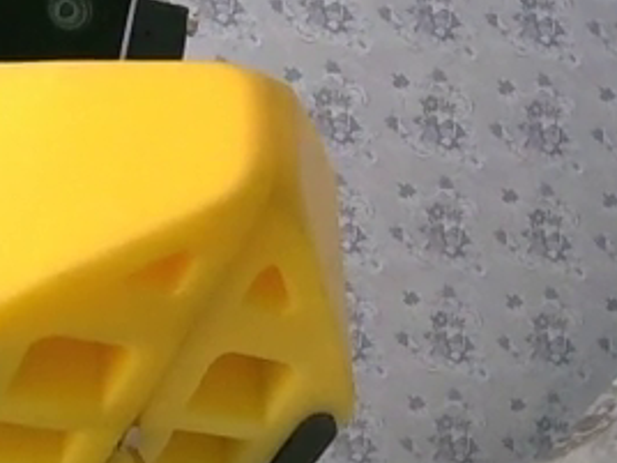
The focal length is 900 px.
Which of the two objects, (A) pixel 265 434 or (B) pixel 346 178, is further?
(B) pixel 346 178

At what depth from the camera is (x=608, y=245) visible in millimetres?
740

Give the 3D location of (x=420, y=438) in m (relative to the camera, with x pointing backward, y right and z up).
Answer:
(-0.718, 0.088, -0.165)

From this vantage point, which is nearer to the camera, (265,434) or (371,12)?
(265,434)

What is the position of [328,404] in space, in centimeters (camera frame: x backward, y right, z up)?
(-10.2, 0.2, -2.0)

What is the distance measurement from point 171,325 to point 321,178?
0.02m

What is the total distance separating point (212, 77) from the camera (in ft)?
0.28

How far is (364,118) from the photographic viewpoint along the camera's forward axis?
697mm

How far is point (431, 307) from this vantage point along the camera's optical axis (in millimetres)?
715

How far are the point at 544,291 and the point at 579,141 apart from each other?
121 millimetres

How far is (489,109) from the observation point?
2.346 ft

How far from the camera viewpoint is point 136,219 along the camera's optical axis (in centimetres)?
7.9

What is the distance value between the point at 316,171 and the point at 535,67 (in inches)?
26.23

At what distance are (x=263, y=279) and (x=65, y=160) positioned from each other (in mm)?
22

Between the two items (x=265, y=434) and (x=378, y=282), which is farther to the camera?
(x=378, y=282)

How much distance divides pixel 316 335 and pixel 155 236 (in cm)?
2.3

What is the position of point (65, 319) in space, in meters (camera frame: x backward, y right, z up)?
(-0.081, -0.022, -0.008)

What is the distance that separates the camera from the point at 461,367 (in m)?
0.72

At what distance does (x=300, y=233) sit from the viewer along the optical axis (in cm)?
8.4

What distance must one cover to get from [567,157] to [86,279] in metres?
0.69

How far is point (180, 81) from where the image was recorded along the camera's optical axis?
84mm
